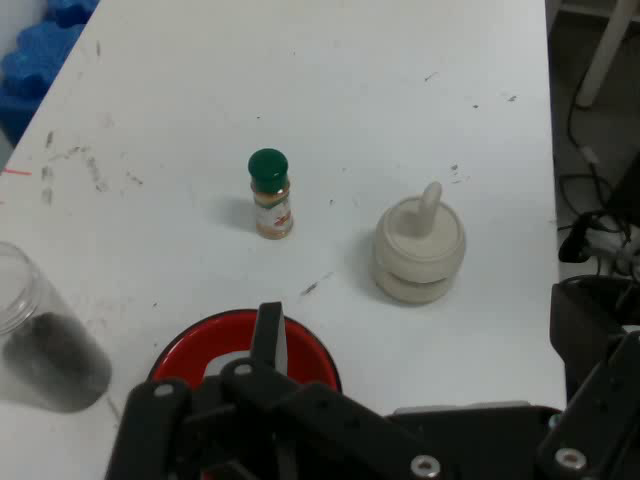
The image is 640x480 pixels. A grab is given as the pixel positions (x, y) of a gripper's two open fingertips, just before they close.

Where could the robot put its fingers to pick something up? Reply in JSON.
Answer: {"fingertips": [[239, 187], [300, 182]]}

